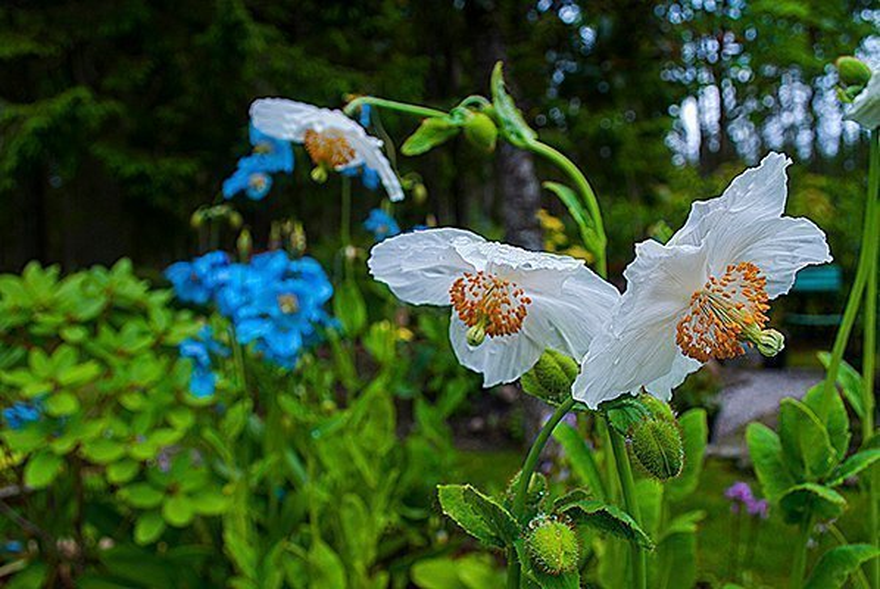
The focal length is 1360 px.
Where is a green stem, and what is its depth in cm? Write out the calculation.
Location: (583, 192)
Edges: (545, 143), (607, 274)
Size in pixels = √((607 − 545)² + (274 − 143)²) = 145 px
Physical size ≈ 5.8 cm
Distance = focal length × physical size ÷ size in pixels = 1360 × 5.8 ÷ 145 = 54.4 cm
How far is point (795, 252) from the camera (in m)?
0.42
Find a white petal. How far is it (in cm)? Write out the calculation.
Location: (768, 249)
Edges: (707, 246), (827, 249)
Size in pixels = √((827 − 707)² + (249 − 246)²) = 120 px
Physical size ≈ 3.7 cm
Distance = focal length × physical size ÷ size in pixels = 1360 × 3.7 ÷ 120 = 41.9 cm
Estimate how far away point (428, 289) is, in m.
0.48
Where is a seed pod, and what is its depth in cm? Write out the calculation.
Location: (658, 448)
Edges: (645, 420), (671, 477)
Size in pixels = √((671 − 645)² + (477 − 420)²) = 63 px
Physical size ≈ 2.0 cm
Distance = focal length × physical size ÷ size in pixels = 1360 × 2.0 ÷ 63 = 43.2 cm
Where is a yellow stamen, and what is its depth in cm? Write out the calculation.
Location: (729, 317)
Edges: (685, 354), (765, 284)
Size in pixels = √((765 − 685)² + (354 − 284)²) = 106 px
Physical size ≈ 3.2 cm
Distance = focal length × physical size ÷ size in pixels = 1360 × 3.2 ÷ 106 = 41.1 cm
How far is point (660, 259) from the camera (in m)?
0.39
